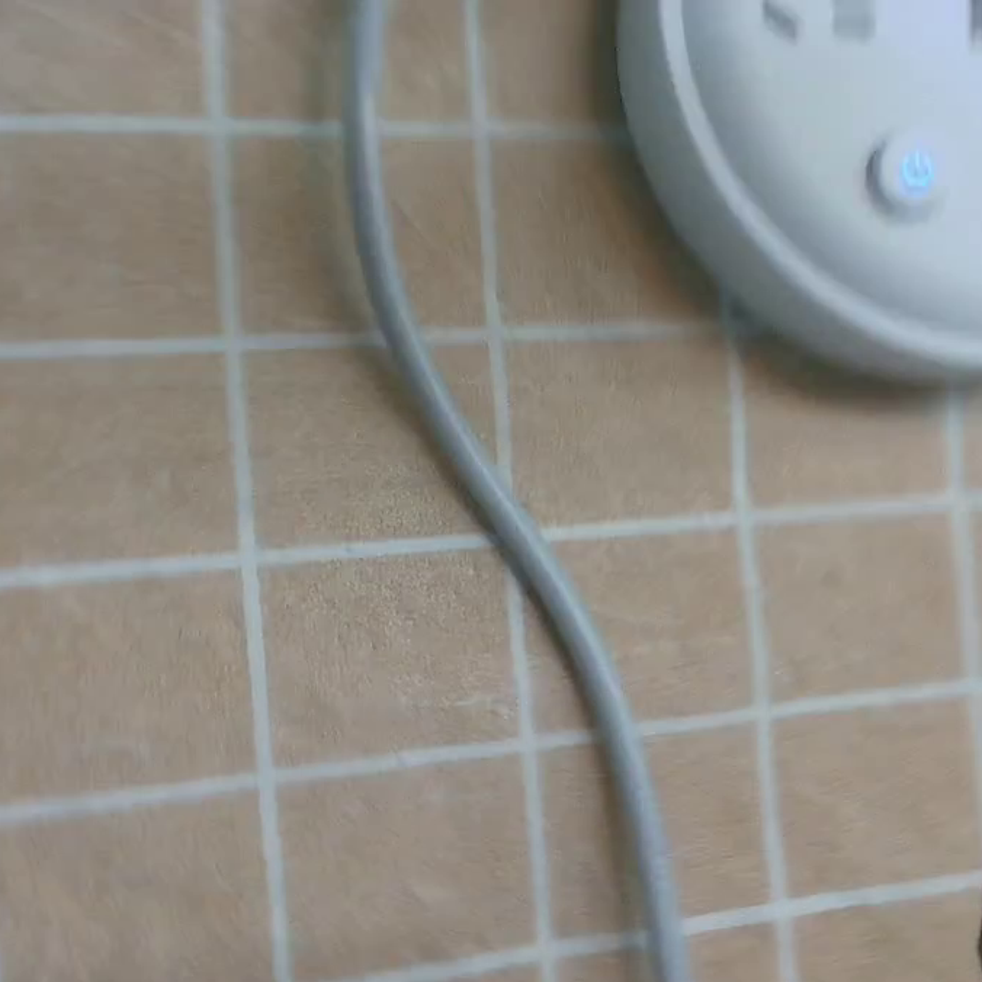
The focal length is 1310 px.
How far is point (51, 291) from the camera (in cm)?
23.9
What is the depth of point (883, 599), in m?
0.284
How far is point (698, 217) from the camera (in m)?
0.254
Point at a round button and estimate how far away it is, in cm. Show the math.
Location: (904, 164)
Edge pixels: (907, 140), (907, 218)
Apparent size = 218 - 140 = 78 px
True size ~ 1.6 cm
Distance = focal length * true size / apparent size = 1310 * 1.6 / 78 = 26.9 cm
